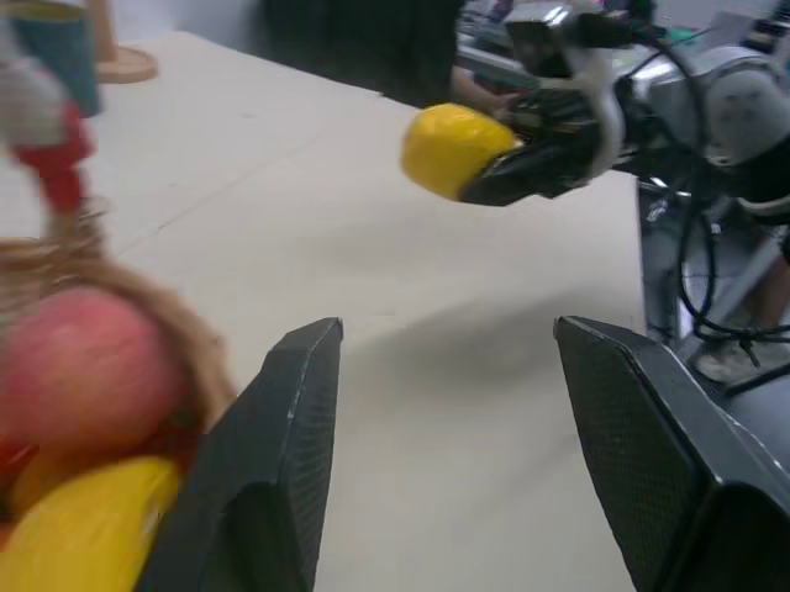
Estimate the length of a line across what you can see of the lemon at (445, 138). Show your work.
True span ≈ 5.0 cm
Endpoints: (420, 111), (477, 173)
Span in the image = √((477 - 420)² + (173 - 111)²) = 84 px
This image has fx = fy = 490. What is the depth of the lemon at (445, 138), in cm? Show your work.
Distance = focal length · true span / span in the image = 490 · 5.0 / 84 = 29.2 cm
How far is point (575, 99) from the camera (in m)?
0.267
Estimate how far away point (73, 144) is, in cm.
15.8
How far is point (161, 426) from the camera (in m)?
0.181
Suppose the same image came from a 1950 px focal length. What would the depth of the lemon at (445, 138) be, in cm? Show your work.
Distance = focal length · true span / span in the image = 1950 · 5.0 / 84 = 116.1 cm
